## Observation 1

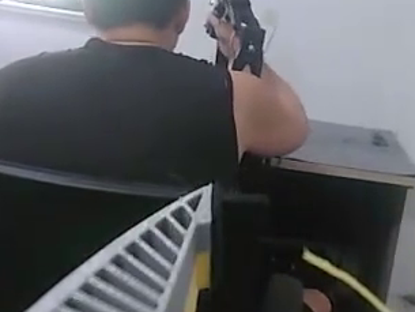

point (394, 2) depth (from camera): 1.8 metres
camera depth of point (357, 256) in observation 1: 1.8 metres
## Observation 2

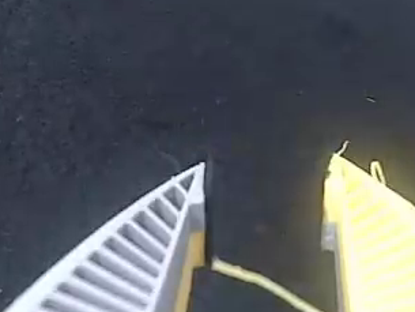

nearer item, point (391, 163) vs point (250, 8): point (391, 163)
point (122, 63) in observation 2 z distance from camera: 0.3 metres
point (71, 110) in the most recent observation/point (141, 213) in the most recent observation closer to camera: point (141, 213) in the most recent observation
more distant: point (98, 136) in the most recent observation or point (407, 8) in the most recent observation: point (407, 8) in the most recent observation
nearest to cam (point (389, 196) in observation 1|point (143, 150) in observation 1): point (143, 150) in observation 1
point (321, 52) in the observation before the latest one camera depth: 1.8 metres
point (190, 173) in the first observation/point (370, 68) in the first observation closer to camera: point (190, 173) in the first observation
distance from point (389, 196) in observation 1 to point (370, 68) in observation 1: 0.4 metres
